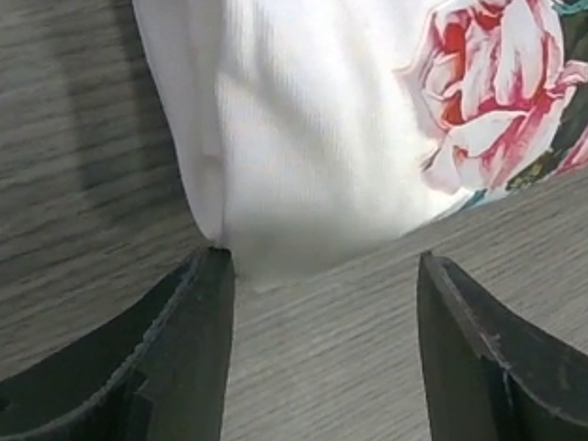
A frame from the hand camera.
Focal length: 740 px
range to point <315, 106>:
5.1 inches.
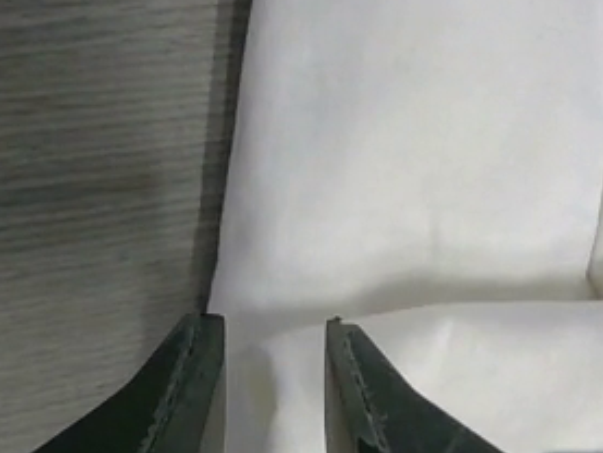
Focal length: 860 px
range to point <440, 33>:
6.8 inches.
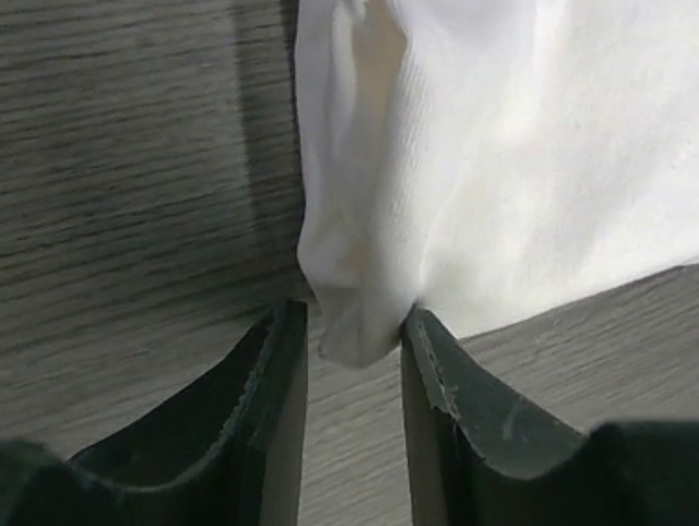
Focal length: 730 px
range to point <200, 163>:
5.2 inches.
